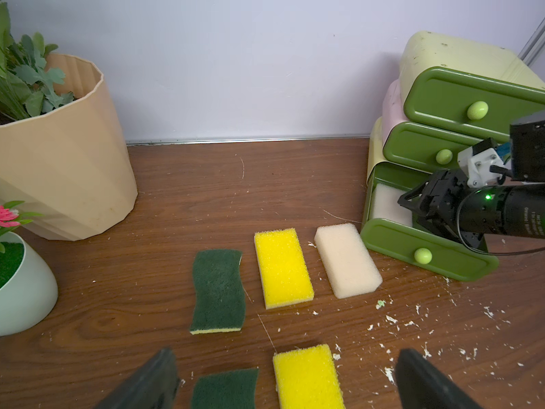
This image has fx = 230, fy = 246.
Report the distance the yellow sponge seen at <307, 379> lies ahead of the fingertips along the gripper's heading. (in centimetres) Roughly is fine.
Roughly 9 cm.
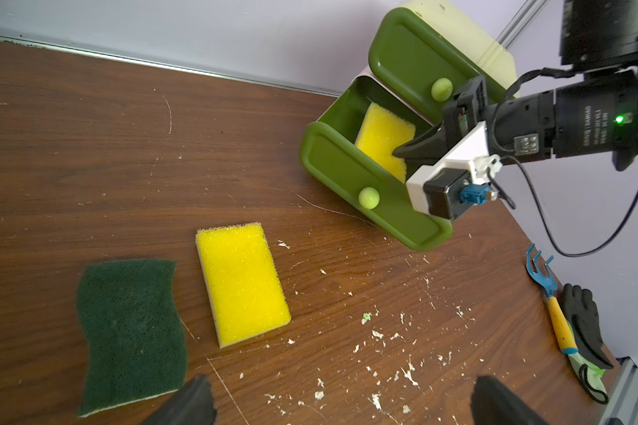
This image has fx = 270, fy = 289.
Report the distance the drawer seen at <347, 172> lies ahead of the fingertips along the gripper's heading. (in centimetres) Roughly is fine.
Roughly 24 cm.
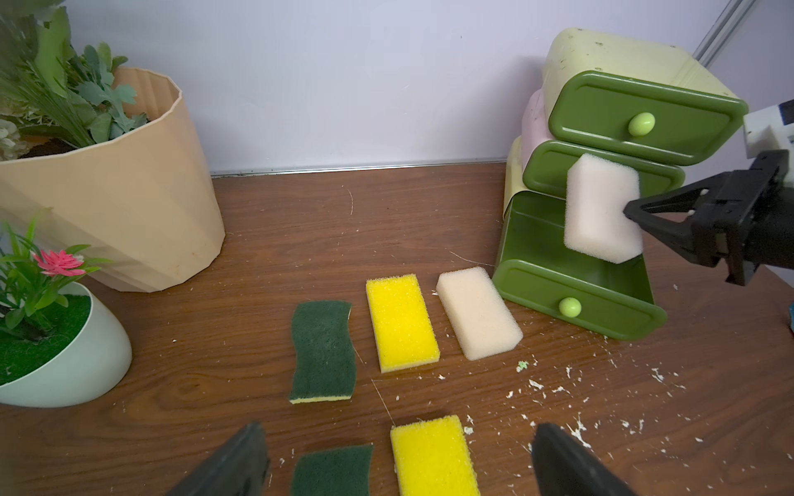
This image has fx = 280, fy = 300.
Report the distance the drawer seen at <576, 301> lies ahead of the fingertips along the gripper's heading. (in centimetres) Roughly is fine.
Roughly 24 cm.
